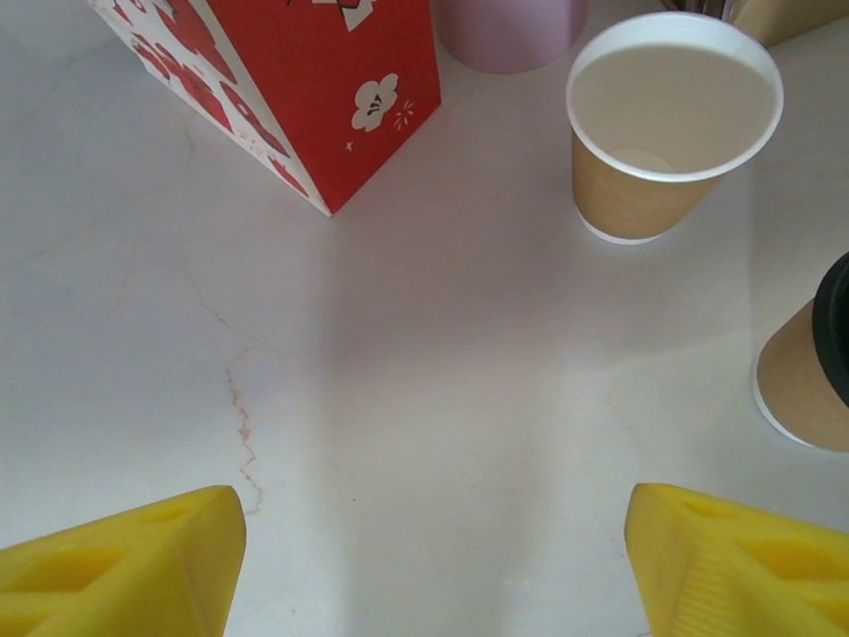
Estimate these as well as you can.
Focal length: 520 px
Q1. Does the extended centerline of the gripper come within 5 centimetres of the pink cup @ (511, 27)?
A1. No

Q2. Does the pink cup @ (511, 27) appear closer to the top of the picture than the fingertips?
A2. Yes.

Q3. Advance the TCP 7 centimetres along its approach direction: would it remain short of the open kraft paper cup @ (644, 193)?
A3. Yes

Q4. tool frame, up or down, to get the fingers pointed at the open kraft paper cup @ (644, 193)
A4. Go up.

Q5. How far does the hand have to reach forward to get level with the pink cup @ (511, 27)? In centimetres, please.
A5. 29.2 centimetres along the approach axis.

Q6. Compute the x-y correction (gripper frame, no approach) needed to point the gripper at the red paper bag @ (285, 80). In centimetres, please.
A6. Move 6.6 centimetres to the left and 6.7 centimetres up.

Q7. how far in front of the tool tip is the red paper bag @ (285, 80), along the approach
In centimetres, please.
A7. 18.6 centimetres forward.

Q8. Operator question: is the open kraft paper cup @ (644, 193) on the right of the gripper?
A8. Yes

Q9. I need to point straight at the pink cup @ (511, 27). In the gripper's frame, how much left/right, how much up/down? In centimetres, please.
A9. The alignment correction needed for the pink cup @ (511, 27) in the gripper frame is 4.9 centimetres to the right and 9.5 centimetres up.

